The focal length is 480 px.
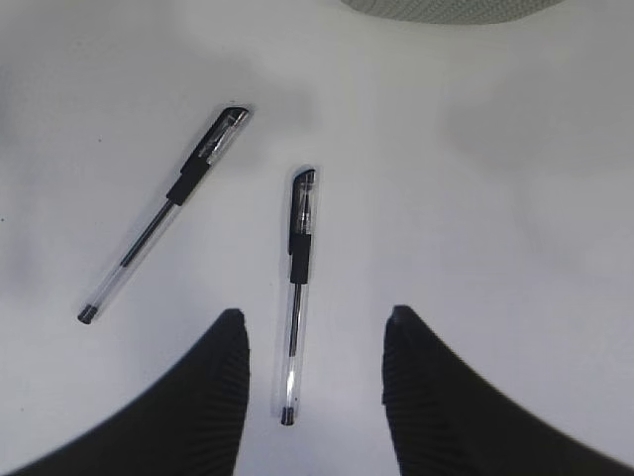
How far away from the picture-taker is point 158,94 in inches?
11.12

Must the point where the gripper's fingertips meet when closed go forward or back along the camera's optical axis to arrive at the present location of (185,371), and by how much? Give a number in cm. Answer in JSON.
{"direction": "back", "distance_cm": 3.4}

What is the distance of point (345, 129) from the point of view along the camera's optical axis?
295mm

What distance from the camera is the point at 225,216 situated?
0.287 m

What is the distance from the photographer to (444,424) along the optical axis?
0.075m

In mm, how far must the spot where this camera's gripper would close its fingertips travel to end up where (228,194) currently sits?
179

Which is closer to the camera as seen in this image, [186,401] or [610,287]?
[186,401]

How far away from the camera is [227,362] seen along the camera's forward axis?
9.1 centimetres

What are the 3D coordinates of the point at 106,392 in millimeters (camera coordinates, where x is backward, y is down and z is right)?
(-281, 99, -121)

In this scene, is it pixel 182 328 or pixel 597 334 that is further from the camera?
pixel 597 334

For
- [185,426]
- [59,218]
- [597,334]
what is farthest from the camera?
[597,334]

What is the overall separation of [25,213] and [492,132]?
27.9 centimetres

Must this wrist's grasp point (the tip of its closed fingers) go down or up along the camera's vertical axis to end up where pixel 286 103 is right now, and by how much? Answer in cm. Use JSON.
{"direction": "up", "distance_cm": 9.4}

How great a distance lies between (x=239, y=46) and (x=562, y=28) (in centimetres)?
20.2

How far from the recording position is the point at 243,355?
0.106 m

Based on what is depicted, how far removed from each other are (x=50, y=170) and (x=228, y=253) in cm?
10.9

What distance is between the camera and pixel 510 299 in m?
0.306

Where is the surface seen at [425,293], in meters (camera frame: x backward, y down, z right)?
(-0.301, 0.046, 0.066)

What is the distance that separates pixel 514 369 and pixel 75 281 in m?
0.269

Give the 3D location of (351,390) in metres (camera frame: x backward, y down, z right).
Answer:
(-0.296, 0.104, 0.020)

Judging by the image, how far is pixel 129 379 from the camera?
0.925 feet

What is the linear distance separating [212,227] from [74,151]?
8.7cm

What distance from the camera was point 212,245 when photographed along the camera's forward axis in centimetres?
28.6

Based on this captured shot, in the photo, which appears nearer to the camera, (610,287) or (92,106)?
(92,106)

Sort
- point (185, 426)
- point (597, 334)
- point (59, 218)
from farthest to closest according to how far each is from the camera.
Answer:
point (597, 334)
point (59, 218)
point (185, 426)

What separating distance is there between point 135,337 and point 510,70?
0.278m

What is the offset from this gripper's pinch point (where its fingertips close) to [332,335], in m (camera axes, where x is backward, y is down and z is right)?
(-0.174, 0.045, 0.009)
